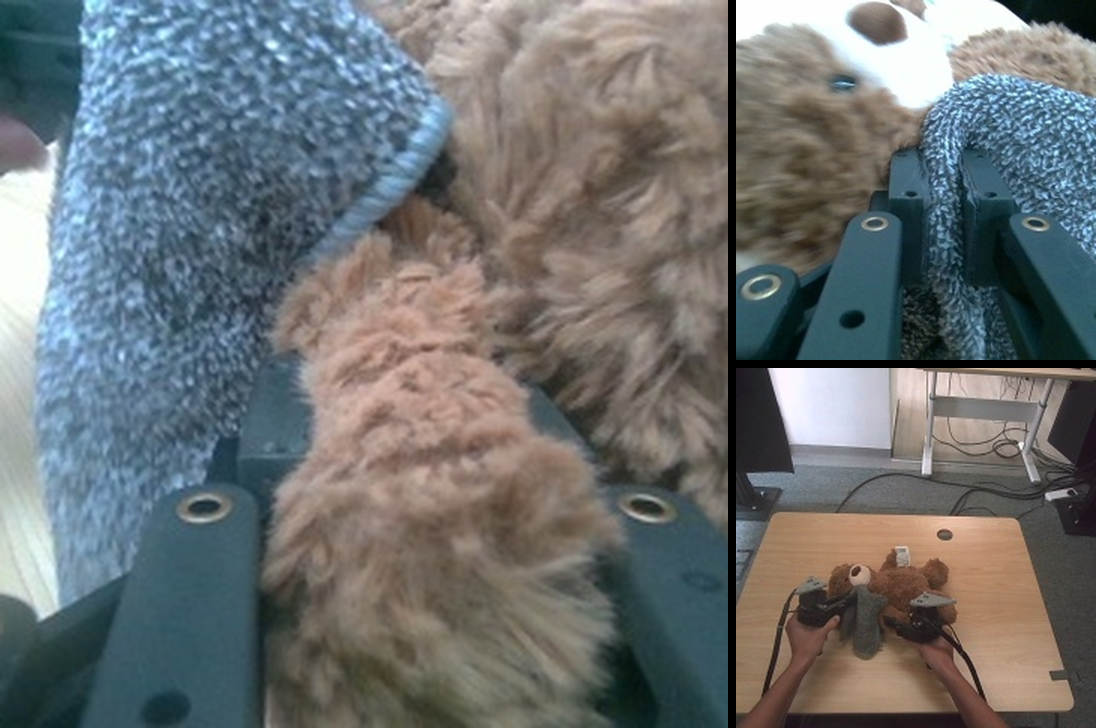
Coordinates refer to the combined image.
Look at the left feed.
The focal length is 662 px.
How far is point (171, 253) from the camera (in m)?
0.120
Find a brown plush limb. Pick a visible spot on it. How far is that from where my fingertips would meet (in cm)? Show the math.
Where the fingertips would meet: pixel (381, 401), depth ≈ 11.2 cm
Brown plush limb: pixel (417, 577), depth ≈ 6.5 cm
Ahead = object depth - fingertip depth = 6.5 - 11.2 = -4.7 cm
Right of the fingertips ≈ 0.0 cm
Down from the fingertips ≈ 1.5 cm
Straight-line distance = √(ahead² + right² + down²) = √((-4.7)² + 0.0² + 1.5²) = 4.9 cm
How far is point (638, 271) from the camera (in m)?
0.086
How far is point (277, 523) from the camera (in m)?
0.073
